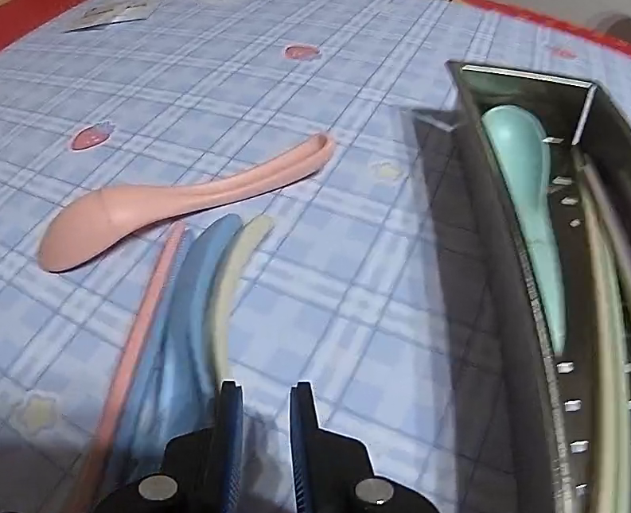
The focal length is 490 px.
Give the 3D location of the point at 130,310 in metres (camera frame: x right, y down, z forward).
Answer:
(-0.074, 0.022, 0.185)

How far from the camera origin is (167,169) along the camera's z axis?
0.245 metres

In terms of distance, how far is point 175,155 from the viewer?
0.253m

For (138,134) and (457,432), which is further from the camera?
(138,134)

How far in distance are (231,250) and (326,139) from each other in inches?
2.99

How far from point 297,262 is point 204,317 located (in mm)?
51

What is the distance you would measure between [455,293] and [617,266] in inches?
3.32

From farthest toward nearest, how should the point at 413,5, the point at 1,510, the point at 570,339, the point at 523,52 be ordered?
the point at 413,5 > the point at 523,52 > the point at 570,339 > the point at 1,510

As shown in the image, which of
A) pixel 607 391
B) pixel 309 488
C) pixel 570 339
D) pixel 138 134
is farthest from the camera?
pixel 138 134

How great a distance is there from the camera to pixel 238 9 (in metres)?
0.408

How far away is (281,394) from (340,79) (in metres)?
0.221

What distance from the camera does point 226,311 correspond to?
7.08 inches

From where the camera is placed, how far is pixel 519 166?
8.71 inches

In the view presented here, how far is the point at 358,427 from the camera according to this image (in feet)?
0.506

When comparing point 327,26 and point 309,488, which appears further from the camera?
point 327,26

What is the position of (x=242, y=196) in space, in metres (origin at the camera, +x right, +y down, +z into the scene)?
(-0.034, -0.028, 0.226)

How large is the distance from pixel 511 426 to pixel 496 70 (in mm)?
183

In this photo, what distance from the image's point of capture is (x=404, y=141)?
0.855 feet

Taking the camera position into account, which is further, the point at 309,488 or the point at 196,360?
the point at 196,360

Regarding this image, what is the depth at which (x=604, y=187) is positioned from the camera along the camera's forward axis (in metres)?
0.227

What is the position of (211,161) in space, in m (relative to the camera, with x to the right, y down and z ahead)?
(-0.054, -0.050, 0.249)

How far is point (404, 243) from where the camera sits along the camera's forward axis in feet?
0.688
